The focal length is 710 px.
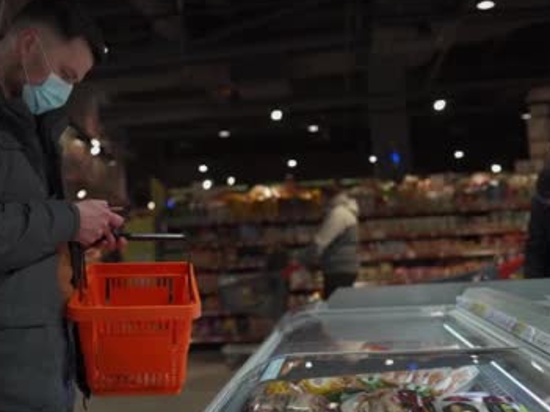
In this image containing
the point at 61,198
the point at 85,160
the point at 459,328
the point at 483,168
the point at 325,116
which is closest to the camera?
the point at 61,198

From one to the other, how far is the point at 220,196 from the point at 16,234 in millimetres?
8659

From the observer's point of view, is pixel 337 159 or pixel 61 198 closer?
pixel 61 198

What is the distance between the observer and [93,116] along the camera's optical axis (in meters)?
10.6

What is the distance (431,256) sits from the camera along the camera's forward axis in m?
9.74

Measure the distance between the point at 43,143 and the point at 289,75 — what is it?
9.29 m

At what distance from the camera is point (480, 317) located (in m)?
2.84

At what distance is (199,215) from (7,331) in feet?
27.8

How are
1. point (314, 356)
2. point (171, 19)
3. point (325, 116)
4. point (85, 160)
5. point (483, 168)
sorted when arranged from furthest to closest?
point (483, 168), point (325, 116), point (85, 160), point (171, 19), point (314, 356)

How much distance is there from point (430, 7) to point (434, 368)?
798cm

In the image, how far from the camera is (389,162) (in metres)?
13.5

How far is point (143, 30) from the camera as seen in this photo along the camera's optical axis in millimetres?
10346

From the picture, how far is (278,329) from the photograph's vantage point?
329cm

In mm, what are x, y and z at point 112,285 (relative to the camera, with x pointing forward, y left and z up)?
(1823, 425, -209)

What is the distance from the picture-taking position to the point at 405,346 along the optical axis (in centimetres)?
231

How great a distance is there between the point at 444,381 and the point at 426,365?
0.58 feet

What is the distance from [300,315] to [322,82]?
11673 mm

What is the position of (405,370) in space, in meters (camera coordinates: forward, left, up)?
(1.94, -0.34, -0.44)

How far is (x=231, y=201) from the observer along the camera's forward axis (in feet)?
32.5

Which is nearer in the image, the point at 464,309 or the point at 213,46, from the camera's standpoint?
the point at 464,309

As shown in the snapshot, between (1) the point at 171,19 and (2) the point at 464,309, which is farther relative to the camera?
(1) the point at 171,19

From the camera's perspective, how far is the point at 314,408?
1584 mm

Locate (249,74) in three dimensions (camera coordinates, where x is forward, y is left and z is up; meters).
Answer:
(10.74, 0.38, 1.99)
